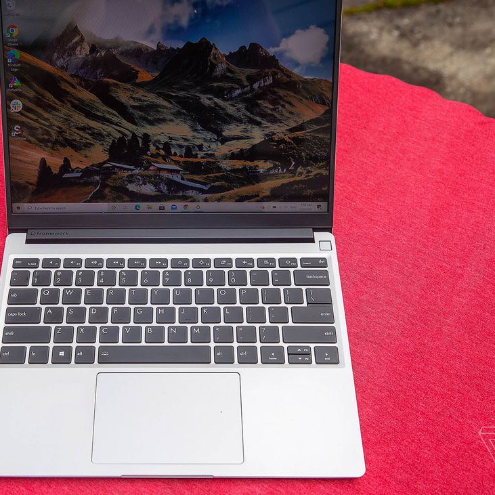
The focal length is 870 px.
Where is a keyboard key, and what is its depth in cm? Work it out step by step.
Pixel: (154, 354)
Opposite edges: (99, 354), (210, 354)
Size in the image = 210 − 99 = 111 px
Physical size ≈ 9.2 cm
Depth = focal length × physical size ÷ size in the image = 870 × 9.2 ÷ 111 = 72.1 cm
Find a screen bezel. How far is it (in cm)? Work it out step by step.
Pixel: (170, 217)
Opposite edges: (2, 112), (336, 110)
Size in the image = √((336 − 2)² + (112 − 110)²) = 334 px
Physical size ≈ 29.9 cm
Depth = focal length × physical size ÷ size in the image = 870 × 29.9 ÷ 334 = 77.9 cm
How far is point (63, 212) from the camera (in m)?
0.782
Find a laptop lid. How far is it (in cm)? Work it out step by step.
Pixel: (168, 103)
Opposite edges: (3, 103), (336, 100)
Size in the image = √((336 − 3)² + (103 − 100)²) = 333 px
Physical size ≈ 28.9 cm
Depth = focal length × physical size ÷ size in the image = 870 × 28.9 ÷ 333 = 75.5 cm
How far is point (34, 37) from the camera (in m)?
0.740
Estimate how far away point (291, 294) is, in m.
0.741
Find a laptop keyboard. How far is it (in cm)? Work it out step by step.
Pixel: (168, 312)
Opposite edges: (5, 312), (332, 310)
Size in the image = √((332 − 5)² + (312 − 310)²) = 327 px
Physical size ≈ 27.6 cm
Depth = focal length × physical size ÷ size in the image = 870 × 27.6 ÷ 327 = 73.4 cm
